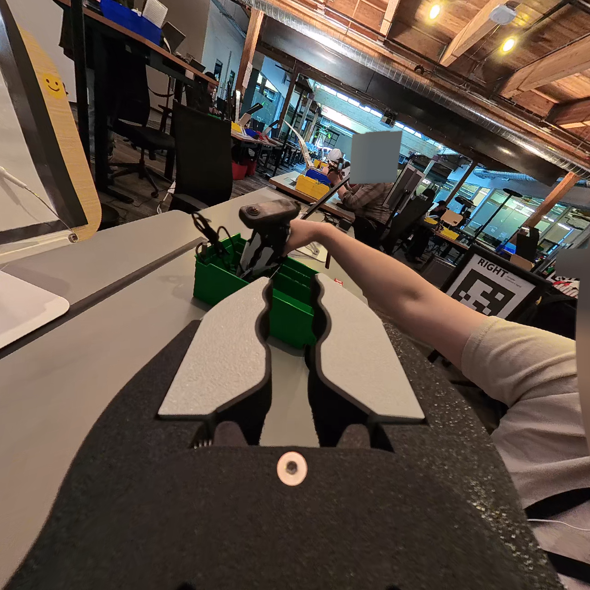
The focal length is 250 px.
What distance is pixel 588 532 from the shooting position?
0.263 m

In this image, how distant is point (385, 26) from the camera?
4.074 meters

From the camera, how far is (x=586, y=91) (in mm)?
3988

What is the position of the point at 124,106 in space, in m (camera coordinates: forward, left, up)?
(2.240, 1.542, 1.709)

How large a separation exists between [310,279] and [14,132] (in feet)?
1.812

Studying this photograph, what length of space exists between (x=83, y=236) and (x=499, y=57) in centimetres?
653.7

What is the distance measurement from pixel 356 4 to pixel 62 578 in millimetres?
6956

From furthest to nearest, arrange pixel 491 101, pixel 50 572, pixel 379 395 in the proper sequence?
1. pixel 491 101
2. pixel 379 395
3. pixel 50 572

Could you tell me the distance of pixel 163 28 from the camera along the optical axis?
6.435 feet

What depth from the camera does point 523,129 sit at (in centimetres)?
463.9

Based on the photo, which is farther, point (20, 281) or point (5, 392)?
point (20, 281)

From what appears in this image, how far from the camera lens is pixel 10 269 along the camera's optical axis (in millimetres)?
415

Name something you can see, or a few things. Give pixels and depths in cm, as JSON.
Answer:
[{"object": "grey table", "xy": [96, 319], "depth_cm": 40.5}, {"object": "beige short sleeve", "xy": [523, 373], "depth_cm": 35.3}]

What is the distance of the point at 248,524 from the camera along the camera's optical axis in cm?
4.2

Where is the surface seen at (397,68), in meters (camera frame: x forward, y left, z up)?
(4.541, -1.880, 4.151)

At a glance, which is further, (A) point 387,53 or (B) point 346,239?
(A) point 387,53

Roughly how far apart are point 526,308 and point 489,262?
6.65 inches

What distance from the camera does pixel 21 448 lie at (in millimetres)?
254
